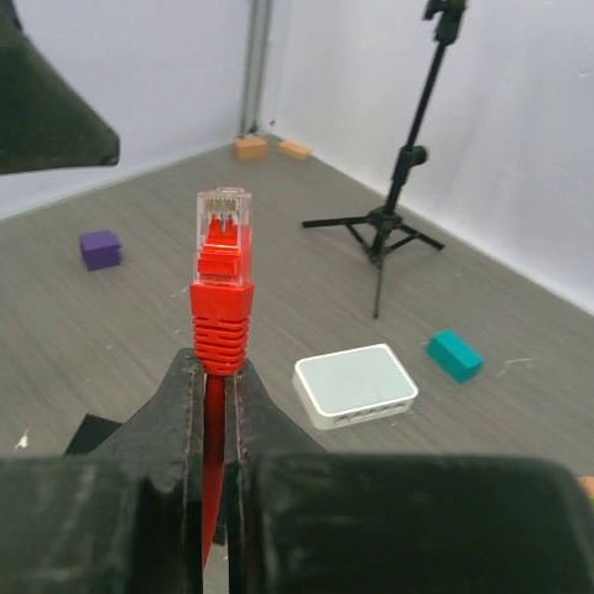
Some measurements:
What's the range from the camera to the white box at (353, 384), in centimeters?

about 50.2 centimeters

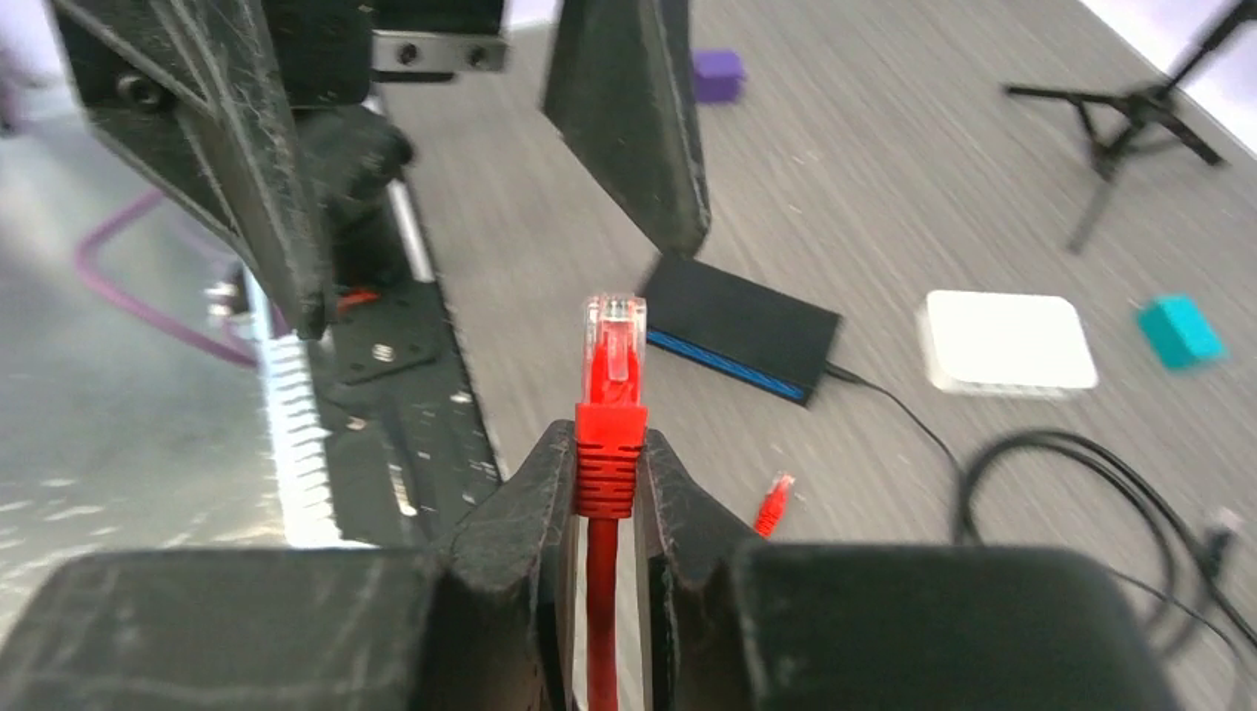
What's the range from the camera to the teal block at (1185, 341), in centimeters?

about 44.3 centimeters

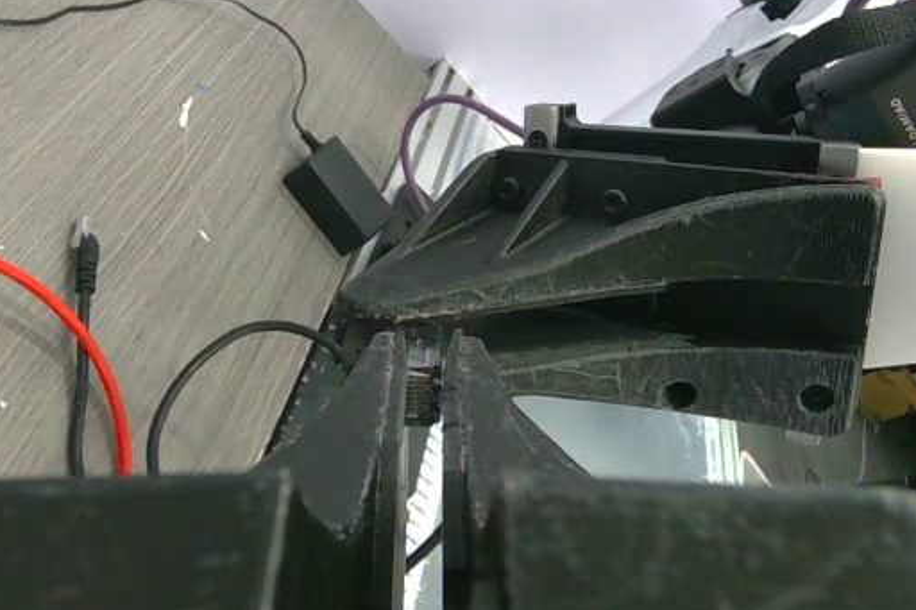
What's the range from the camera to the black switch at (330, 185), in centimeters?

about 53.4 centimeters

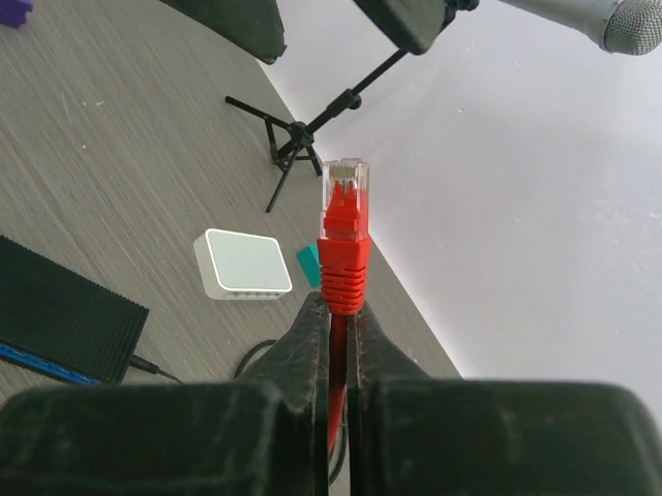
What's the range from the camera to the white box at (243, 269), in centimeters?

about 45.9 centimeters

